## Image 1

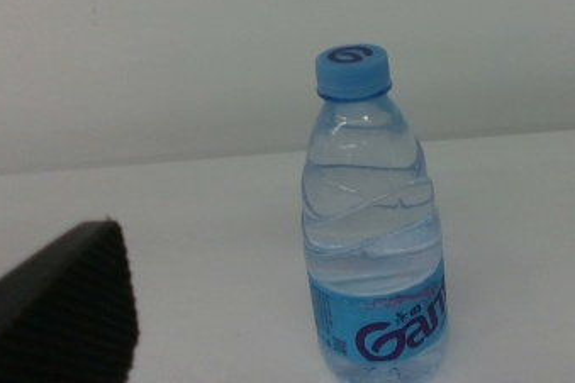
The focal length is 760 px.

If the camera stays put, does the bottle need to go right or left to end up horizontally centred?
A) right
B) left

B

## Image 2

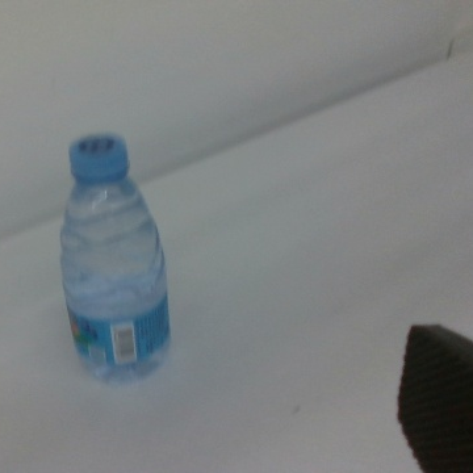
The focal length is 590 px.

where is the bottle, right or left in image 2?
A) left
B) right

A

